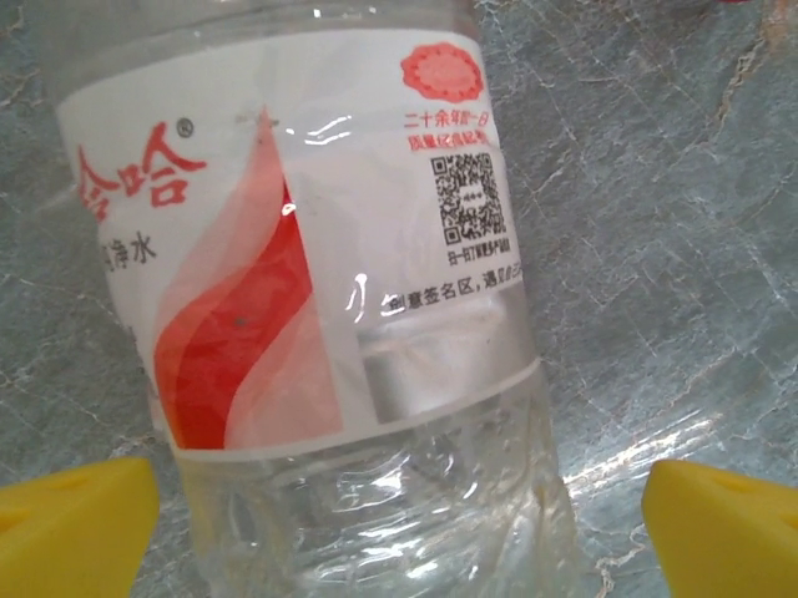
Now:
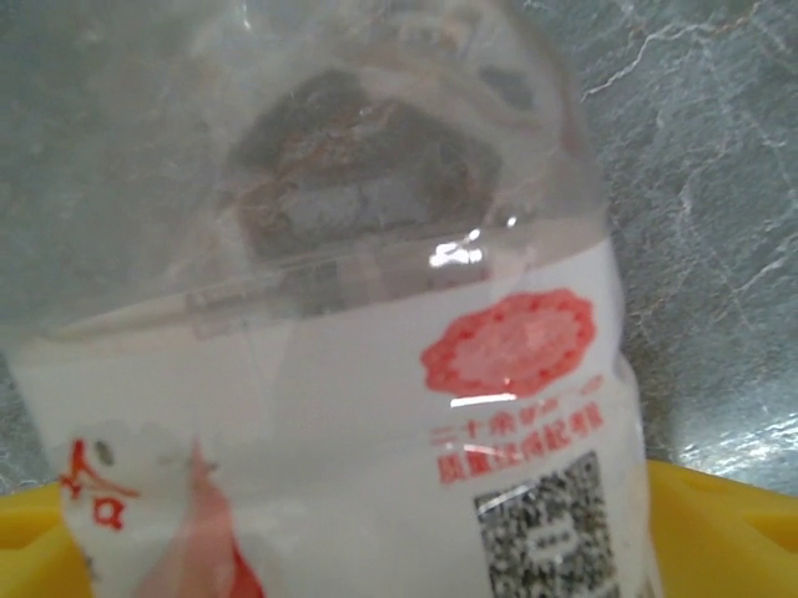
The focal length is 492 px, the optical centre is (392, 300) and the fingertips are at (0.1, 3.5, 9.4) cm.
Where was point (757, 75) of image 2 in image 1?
[530, 37]
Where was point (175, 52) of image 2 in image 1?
out of view
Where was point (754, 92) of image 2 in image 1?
[530, 49]
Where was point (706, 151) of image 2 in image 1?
[502, 89]
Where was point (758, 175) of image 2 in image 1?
[540, 107]
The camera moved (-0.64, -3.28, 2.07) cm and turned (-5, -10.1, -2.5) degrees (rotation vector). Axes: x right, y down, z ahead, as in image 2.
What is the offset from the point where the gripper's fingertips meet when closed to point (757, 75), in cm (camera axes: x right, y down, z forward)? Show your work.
In image 1: (530, 37)
Lens distortion: small
Corrected for the turn = (530, 37) rotated by (5, 10.1, 2.5) degrees = (655, -34)
Shift in y = -34 − 75 = -109 px
Pixels from centre = -34 − 300 = -334 px
Depth = (focal length × move down − pixels from centre × move ahead) / shift = (492 × (-3.28) − (-334) × 2.07) / (-109) = (-1613.76 − (-691.38)) / (-109) = -922.38 / (-109) = 8.5 cm
Right of the camera = (x − centre x) × depth / focal length = (757 − 392) × 8.5 / 492 = 6.3 cm
Down from the camera = (y − centre y) × depth / focal length = (75 − 300) × 8.5 / 492 = -3.9 cm
Offset = (right, down, depth) − fingertips = (6.3, -3.9, 8.5) − (0.1, 3.5, 9.4) = (6.2, -7.4, -0.9) cm
Between the fingers? no
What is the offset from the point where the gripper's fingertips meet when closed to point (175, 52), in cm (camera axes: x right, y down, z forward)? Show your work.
In image 1: out of view, so can't triangulate
Depth by eye ≈ 9.1 cm
Right of the camera = (x − centre x) × depth / focal length = (175 − 392) × 9.1 / 492 = -4.0 cm
Down from the camera = (y − centre y) × depth / focal length = (52 − 300) × 9.1 / 492 = -4.6 cm
Offset = (right, down, depth) − fingertips = (-4.0, -4.6, 9.1) − (0.1, 3.5, 9.4) = (-4.1, -8.1, -0.3) cm
Between the fingers? no
